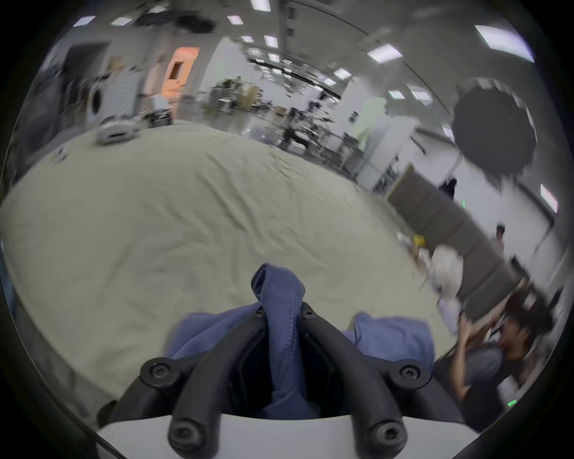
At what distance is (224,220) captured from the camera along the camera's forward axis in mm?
332

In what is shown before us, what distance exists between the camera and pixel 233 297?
225 mm

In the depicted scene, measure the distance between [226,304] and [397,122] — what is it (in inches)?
150.89

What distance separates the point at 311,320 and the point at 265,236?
0.910 feet

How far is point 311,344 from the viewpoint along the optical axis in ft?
0.221

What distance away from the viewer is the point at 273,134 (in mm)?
4105

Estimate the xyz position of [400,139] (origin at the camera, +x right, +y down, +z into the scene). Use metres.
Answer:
(1.934, -1.550, 2.221)

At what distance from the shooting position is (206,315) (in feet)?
0.605

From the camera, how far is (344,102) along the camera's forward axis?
4.476m

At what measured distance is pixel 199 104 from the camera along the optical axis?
4349mm

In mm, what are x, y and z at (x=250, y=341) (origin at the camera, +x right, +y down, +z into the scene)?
(-17, 52, 66)

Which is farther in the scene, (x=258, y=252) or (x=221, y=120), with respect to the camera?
(x=221, y=120)

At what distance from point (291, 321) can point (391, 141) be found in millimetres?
3504

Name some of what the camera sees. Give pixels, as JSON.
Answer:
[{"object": "blue short-sleeved shirt", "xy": [278, 298]}]

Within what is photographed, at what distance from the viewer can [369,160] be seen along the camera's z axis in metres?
3.105

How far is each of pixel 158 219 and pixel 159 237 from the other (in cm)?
4.5

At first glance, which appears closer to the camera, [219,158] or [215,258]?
[215,258]

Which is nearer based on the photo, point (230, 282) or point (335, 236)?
point (230, 282)
